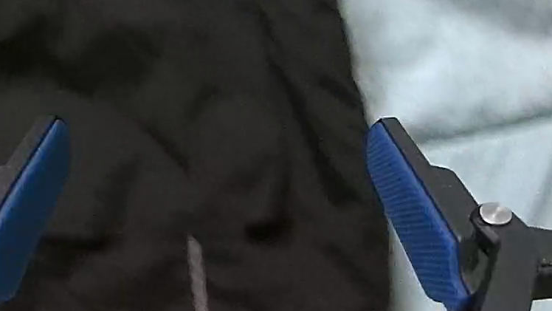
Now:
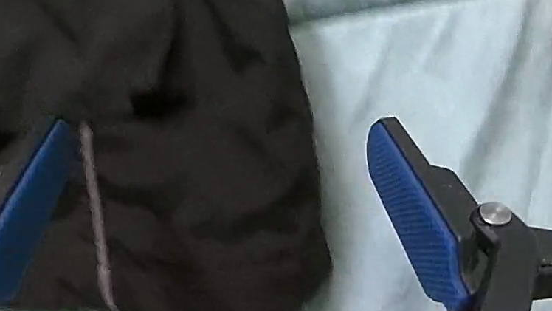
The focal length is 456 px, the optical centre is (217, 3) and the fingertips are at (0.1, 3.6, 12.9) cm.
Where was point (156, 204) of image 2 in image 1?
[259, 307]
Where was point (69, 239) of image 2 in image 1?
out of view
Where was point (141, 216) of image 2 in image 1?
out of view
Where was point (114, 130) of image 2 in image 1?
[222, 246]
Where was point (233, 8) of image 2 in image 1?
[339, 155]
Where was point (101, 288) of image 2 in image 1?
out of view
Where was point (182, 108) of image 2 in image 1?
[285, 232]
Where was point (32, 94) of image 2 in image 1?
[136, 206]
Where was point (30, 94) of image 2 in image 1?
[134, 206]
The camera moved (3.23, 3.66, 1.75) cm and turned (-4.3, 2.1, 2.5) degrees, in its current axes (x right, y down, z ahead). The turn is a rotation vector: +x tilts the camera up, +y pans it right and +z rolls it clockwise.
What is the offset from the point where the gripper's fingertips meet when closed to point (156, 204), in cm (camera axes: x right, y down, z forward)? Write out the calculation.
Match in image 1: (259, 307)
Lens distortion: too large to triangulate
Estimated depth ≈ 13.3 cm
Right of the camera ≈ -1.9 cm
Down from the camera ≈ 6.3 cm
From the fingertips = (right, down, depth) − fingertips = (-1.9, 6.3, 13.3) − (0.1, 3.6, 12.9) = (-2.0, 2.7, 0.4) cm
Would the fingertips close on that exact spot? no
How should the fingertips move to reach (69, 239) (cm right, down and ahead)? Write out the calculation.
Match in image 1: out of view, so can't triangulate
Estimated depth ≈ 14.2 cm
Right of the camera ≈ -5.4 cm
Down from the camera ≈ 8.5 cm
From the fingertips = (right, down, depth) − fingertips = (-5.4, 8.5, 14.2) − (0.1, 3.6, 12.9) = (-5.5, 4.9, 1.3) cm
Would the fingertips close on that exact spot? no
